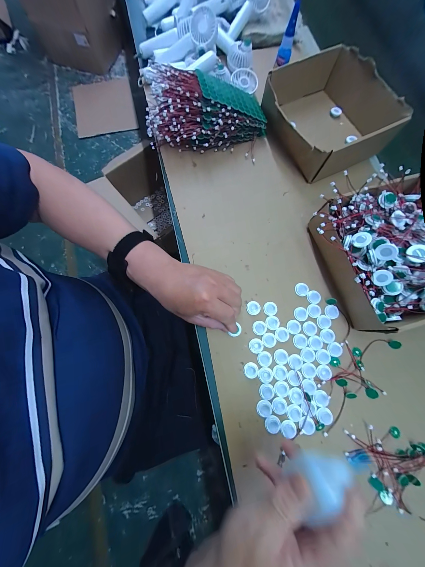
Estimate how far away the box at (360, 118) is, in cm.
37.3
